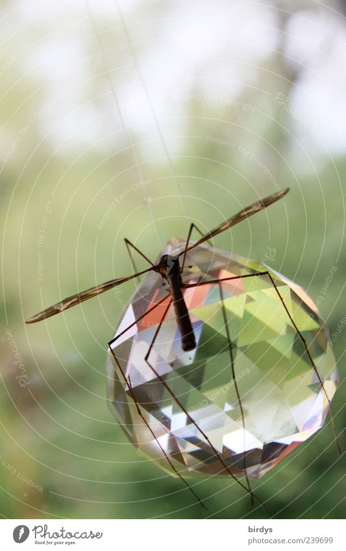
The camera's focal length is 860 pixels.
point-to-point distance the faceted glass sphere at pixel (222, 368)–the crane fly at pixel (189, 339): 0.008 metres
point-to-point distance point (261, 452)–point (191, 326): 0.027 metres
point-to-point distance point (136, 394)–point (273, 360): 0.023 metres
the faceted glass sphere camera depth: 0.143 metres
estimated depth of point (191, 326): 0.140 metres
